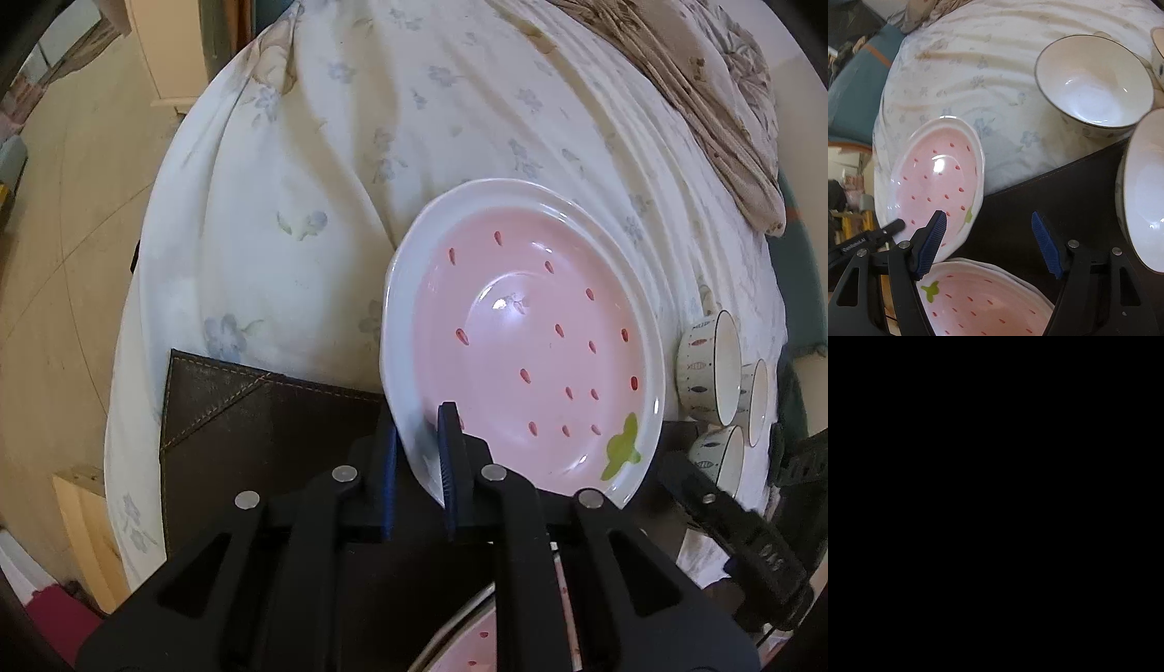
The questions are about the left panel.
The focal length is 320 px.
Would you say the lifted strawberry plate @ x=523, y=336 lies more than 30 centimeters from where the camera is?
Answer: No.
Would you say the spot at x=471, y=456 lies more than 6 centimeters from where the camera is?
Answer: Yes.
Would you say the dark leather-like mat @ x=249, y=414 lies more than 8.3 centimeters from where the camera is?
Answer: Yes.
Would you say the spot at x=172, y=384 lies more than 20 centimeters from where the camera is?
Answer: No.
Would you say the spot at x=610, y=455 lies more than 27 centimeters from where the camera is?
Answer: No.
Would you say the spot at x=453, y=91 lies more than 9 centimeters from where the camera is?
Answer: Yes.
